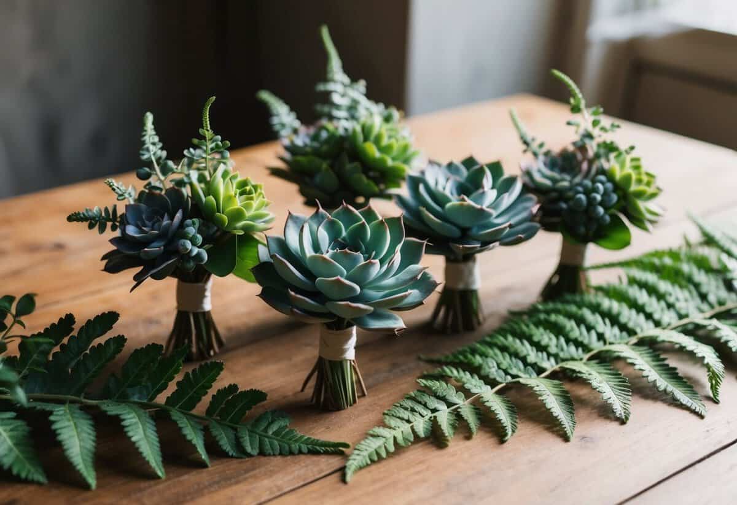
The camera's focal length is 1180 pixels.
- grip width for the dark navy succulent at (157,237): 6.3 centimeters
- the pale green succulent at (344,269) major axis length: 10.7 centimeters
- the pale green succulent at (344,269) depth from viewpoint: 70.4 centimeters
